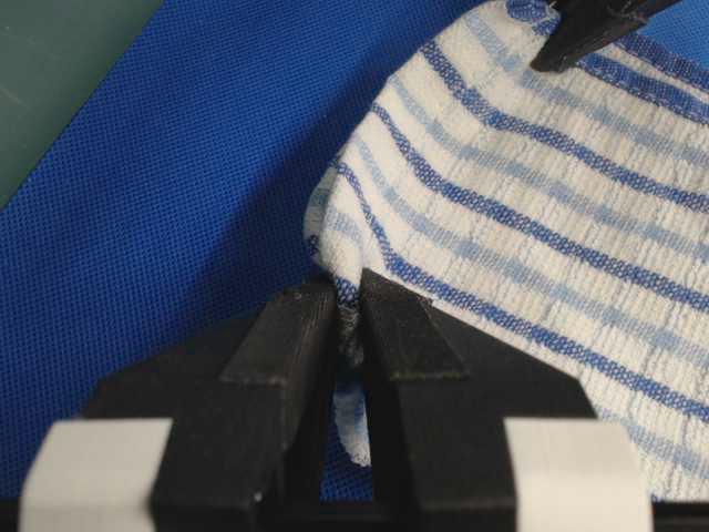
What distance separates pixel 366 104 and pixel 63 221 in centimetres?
9.0

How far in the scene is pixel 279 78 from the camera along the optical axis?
0.679ft

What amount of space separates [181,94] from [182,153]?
0.066 ft

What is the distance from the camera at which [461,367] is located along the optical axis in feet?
0.320

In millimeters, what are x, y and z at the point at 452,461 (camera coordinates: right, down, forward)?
(12, 22, 78)

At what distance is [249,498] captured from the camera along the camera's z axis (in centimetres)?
7.2

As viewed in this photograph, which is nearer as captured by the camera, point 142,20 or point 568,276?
point 568,276

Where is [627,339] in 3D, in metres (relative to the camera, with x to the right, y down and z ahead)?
(0.070, 0.019, 0.173)

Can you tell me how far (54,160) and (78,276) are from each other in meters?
0.038

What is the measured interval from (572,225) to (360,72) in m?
0.075

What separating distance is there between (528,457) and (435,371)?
0.075ft

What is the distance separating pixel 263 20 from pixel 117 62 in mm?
46

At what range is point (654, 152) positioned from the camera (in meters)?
0.193

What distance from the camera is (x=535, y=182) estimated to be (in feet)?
0.621

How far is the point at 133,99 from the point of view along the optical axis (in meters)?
0.208

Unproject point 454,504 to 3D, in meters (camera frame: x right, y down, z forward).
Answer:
(0.012, 0.025, 0.072)

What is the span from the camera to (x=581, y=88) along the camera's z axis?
0.201 metres

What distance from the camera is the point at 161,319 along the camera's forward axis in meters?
0.182

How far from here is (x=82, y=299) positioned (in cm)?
18.5
